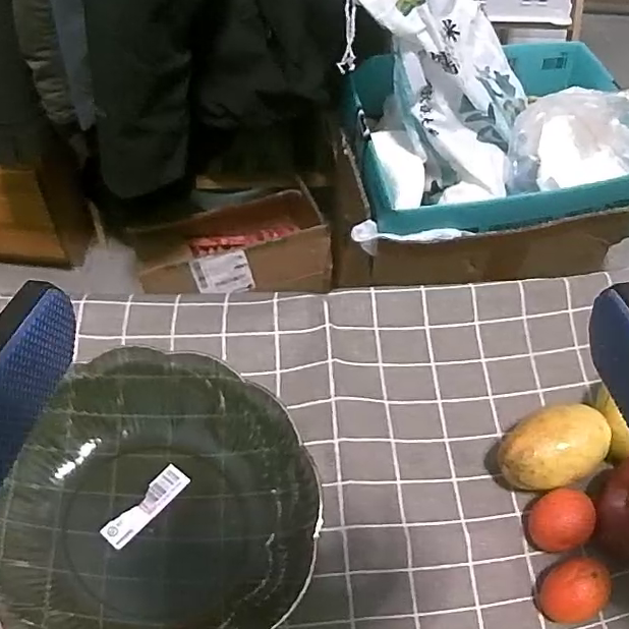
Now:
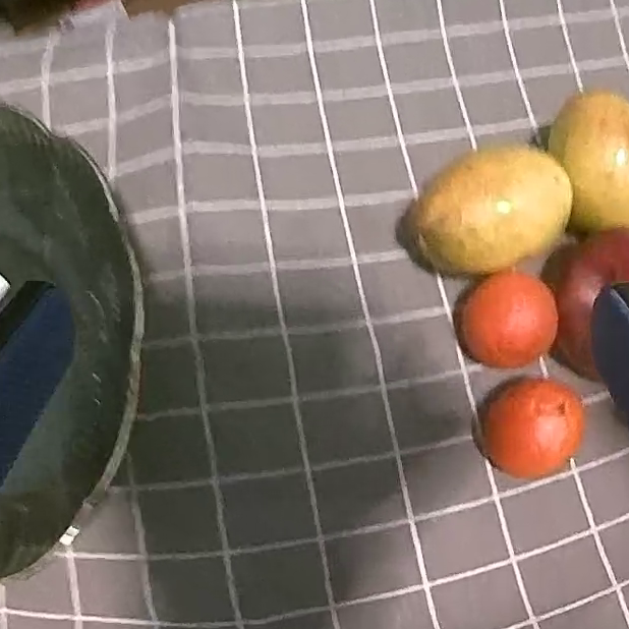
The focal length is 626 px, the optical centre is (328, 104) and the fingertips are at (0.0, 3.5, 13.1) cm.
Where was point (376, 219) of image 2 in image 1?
[470, 452]
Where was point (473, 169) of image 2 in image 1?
[543, 421]
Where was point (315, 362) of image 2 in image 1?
[424, 546]
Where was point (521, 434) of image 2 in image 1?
[565, 593]
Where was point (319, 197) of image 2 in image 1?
[431, 436]
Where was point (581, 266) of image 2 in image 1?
[614, 483]
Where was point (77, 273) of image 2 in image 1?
[252, 478]
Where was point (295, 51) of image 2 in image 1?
[416, 329]
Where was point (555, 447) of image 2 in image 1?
[589, 600]
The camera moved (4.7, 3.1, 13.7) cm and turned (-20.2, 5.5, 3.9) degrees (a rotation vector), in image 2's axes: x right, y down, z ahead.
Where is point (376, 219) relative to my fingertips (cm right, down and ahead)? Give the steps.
Match in image 1: (470, 452)
Lens distortion: too large to triangulate
Depth ≈ 31.5 cm
Right of the camera = (x − centre x) × depth ÷ focal length = (376 − 328) × 31.5 ÷ 626 = 2.4 cm
Down from the camera = (y − centre y) × depth ÷ focal length = (219 − 104) × 31.5 ÷ 626 = 5.8 cm
From the fingertips = (right, down, depth) − fingertips = (2.4, 5.8, 31.5) − (0.0, 3.5, 13.1) = (2.4, 2.3, 18.4) cm
Between the fingers? no
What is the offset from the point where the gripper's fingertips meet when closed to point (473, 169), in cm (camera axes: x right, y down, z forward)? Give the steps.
Match in image 1: (543, 421)
Lens distortion: too large to triangulate
Depth ≈ 27.4 cm
Right of the camera ≈ 6.5 cm
Down from the camera ≈ 2.9 cm
From the fingertips = (right, down, depth) − fingertips = (6.5, 2.9, 27.4) − (0.0, 3.5, 13.1) = (6.5, -0.6, 14.3) cm
Between the fingers? no
